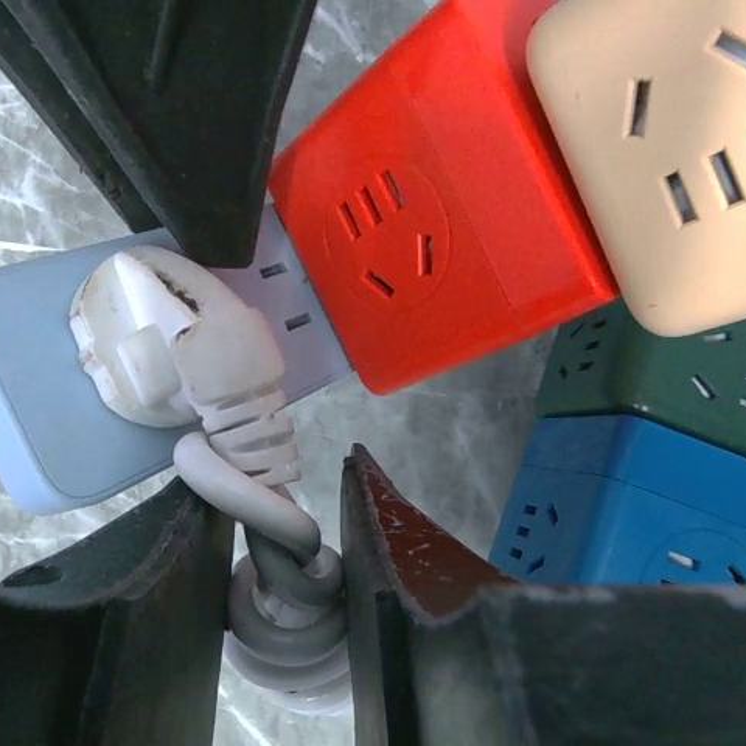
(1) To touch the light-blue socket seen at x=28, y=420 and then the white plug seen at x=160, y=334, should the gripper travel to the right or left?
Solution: right
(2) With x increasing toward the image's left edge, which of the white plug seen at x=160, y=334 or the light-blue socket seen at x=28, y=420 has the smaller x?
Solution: the white plug
